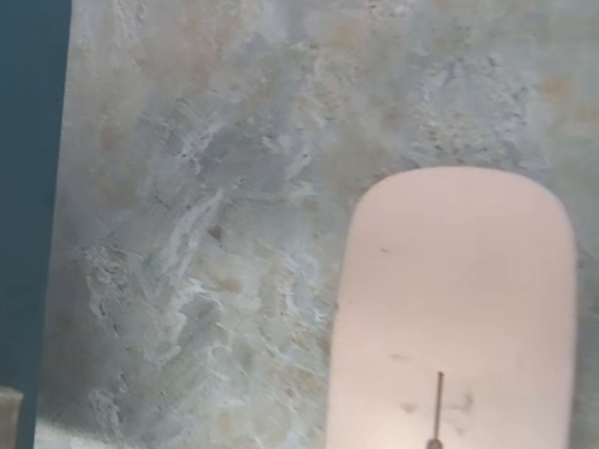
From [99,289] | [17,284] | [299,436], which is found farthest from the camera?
[99,289]

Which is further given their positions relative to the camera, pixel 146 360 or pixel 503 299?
pixel 146 360

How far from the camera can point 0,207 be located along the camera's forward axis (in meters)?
0.104

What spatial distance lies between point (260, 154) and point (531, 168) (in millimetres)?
79

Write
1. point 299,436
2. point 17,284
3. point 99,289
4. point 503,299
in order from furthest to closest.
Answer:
point 99,289 → point 299,436 → point 503,299 → point 17,284

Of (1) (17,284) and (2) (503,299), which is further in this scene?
(2) (503,299)

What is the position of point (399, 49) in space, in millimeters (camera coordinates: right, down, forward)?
(28, -50, 192)

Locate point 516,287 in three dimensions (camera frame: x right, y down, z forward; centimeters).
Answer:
(5.1, 1.5, 15.9)

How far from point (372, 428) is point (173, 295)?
0.081 meters

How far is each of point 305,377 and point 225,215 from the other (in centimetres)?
5.7

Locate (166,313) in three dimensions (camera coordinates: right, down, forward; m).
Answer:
(-0.049, 0.030, 0.201)

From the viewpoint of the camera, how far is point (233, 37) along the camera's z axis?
204 millimetres

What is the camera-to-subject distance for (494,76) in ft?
0.608

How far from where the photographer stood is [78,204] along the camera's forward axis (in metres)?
0.213

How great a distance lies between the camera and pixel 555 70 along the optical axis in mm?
182

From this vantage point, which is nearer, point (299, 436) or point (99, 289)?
point (299, 436)

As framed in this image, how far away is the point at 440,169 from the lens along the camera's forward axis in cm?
17.4

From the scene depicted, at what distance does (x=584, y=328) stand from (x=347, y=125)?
0.276 ft

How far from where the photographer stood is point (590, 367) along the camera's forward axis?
174 millimetres

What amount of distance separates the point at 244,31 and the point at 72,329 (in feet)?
0.399

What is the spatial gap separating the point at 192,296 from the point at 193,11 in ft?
0.317

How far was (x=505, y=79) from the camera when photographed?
0.606ft

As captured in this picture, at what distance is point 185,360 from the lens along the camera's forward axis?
0.198 m
